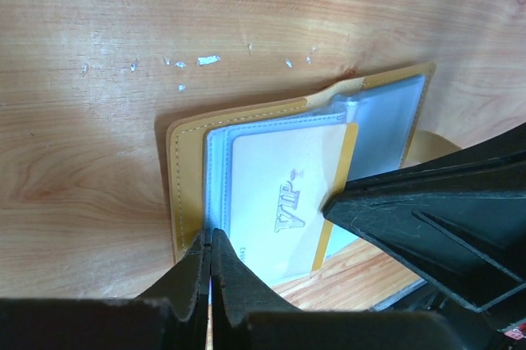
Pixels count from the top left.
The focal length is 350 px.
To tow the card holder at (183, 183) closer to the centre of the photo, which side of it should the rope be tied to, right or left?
Right

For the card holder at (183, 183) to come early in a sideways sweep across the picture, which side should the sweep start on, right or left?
Left

